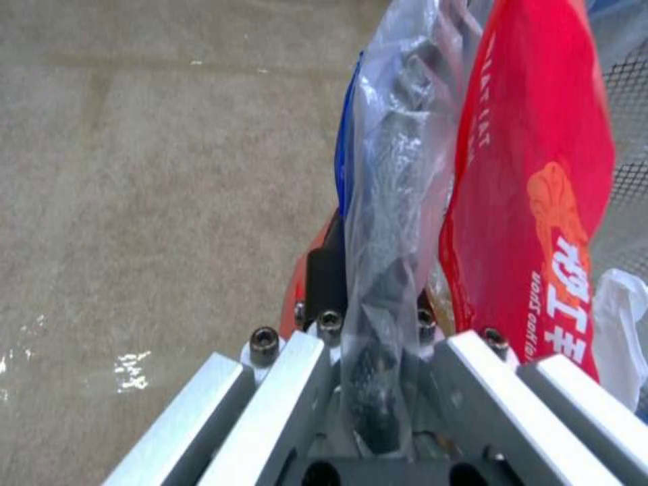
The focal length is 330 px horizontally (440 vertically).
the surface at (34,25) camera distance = 82.4 centimeters
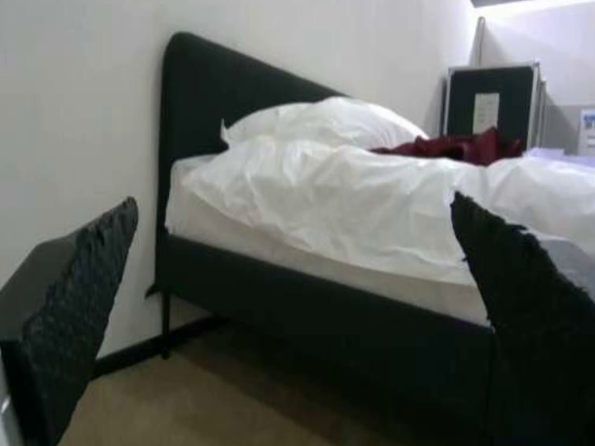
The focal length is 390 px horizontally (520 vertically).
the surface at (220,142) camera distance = 142.1 centimeters
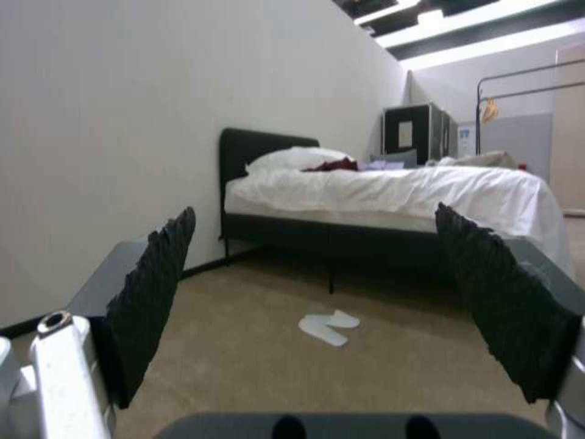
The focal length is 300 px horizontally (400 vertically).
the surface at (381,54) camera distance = 492.8 centimeters
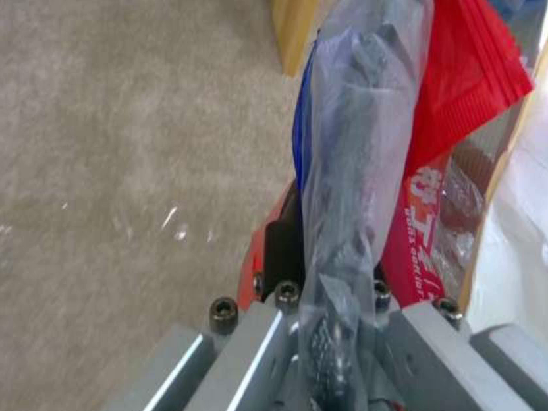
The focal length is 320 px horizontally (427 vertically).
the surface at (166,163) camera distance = 53.5 centimeters
